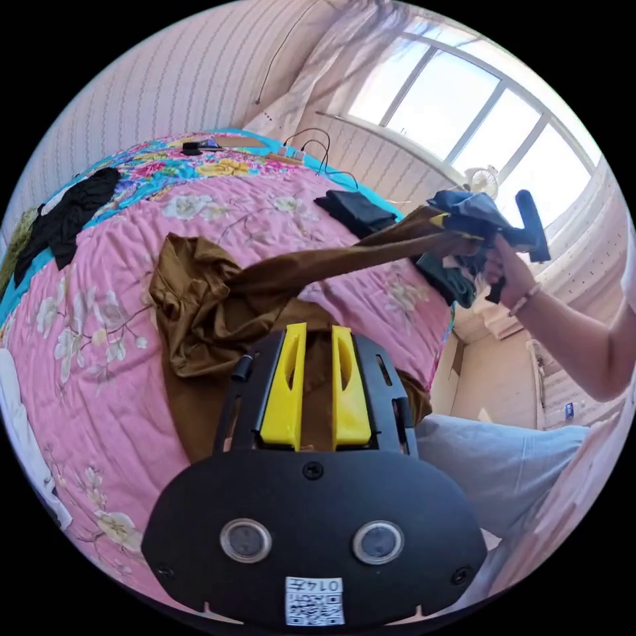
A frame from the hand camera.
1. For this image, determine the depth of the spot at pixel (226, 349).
24.3 centimeters
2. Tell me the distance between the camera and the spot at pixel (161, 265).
25.1 centimeters
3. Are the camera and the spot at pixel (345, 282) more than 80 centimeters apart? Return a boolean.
False
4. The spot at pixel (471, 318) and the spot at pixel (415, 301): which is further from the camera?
The spot at pixel (471, 318)
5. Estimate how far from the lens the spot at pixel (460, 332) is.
157.4 centimeters
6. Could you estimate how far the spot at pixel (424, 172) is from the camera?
96.3 centimeters
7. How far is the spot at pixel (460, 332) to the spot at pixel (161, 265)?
214.3 centimeters
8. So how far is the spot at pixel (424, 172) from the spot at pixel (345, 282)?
135.1 centimeters
